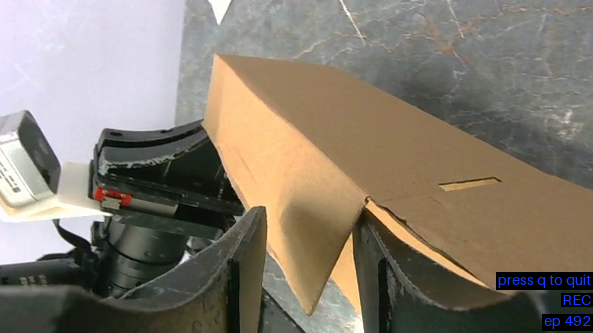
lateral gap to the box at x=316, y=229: 0.3 cm to the right
